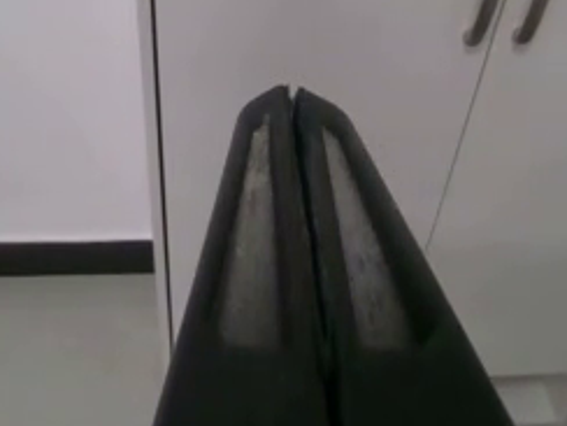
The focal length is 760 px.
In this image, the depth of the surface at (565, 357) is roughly 94cm.
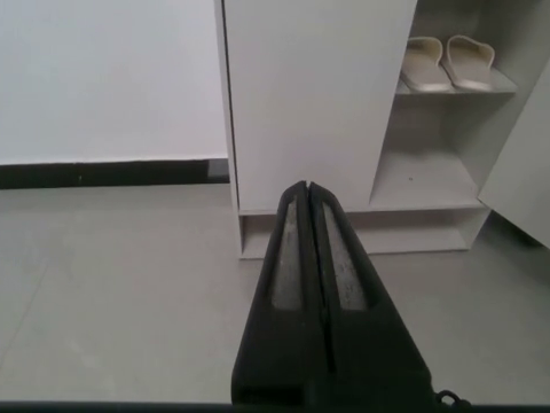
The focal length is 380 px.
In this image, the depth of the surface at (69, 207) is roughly 93cm.
